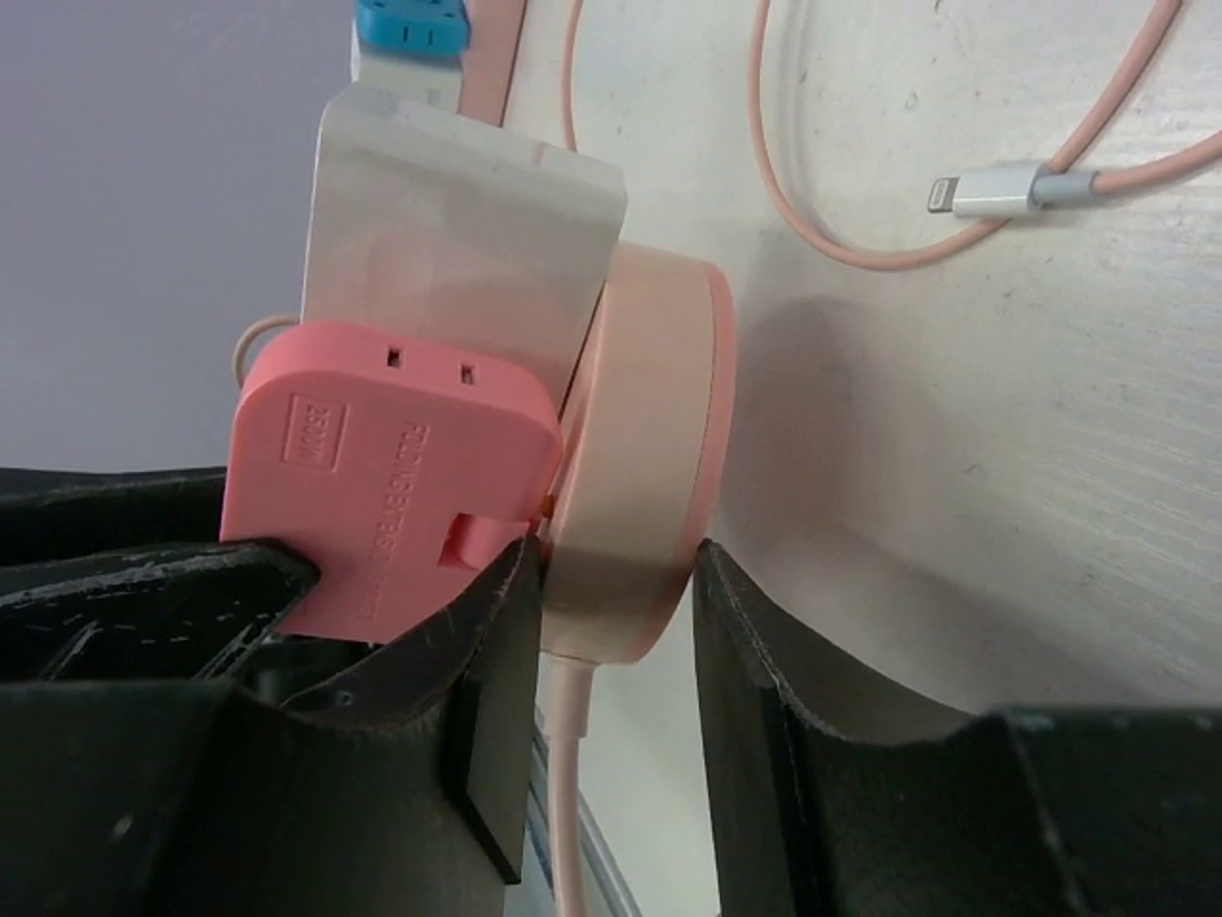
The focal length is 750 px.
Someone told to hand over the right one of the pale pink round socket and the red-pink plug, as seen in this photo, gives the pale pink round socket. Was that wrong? No.
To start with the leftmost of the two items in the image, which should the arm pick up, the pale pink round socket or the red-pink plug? The red-pink plug.
